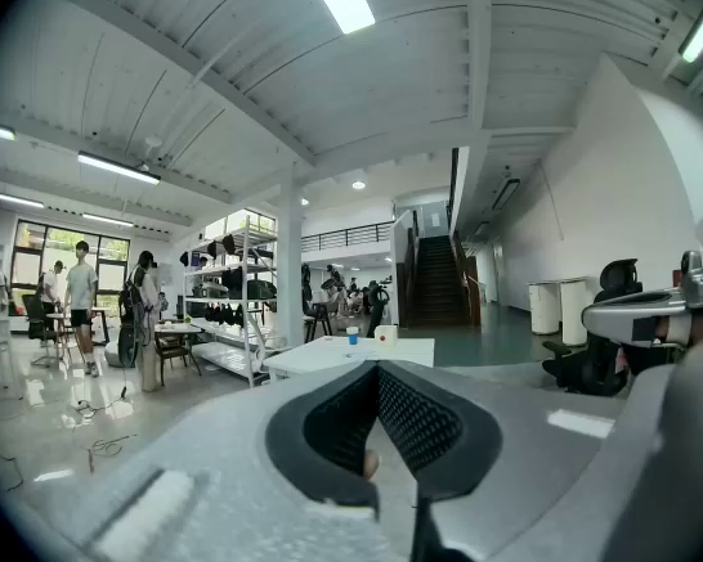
Q1. How far from the camera would you say point (543, 301) is? Write numbers in words.
A1. One hundred eighty-seven centimetres.

Q2. Are the camera and point (272, 122) separated by more than 90 centimetres?
A2. Yes.

Q3. the depth at point (500, 148)? Write numbers in words.
A3. One hundred eighty-one centimetres.

Q4. What's the depth of point (385, 111) in this frame? Write numbers in words.
A4. One hundred fifty-three centimetres.

Q5. I'm trying to figure out if point (367, 342) or point (205, 346) is closer to the camera. Which?
A5. Point (367, 342).

Q6. Estimate the camera's range to point (236, 125). Write numbers in words.
A6. One hundred fifty-eight centimetres.

